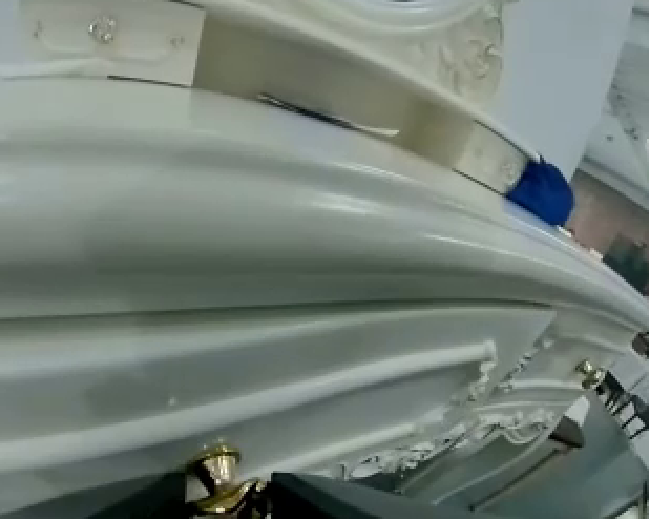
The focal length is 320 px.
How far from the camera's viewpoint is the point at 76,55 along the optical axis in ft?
0.68

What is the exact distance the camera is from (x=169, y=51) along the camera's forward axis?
25.5cm

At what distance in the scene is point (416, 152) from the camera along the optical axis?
547mm

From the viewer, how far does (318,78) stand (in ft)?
1.31

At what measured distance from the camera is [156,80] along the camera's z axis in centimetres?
26.0

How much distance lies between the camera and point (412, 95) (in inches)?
16.74

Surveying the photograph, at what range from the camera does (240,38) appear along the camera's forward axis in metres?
0.31

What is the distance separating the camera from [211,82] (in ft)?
1.21
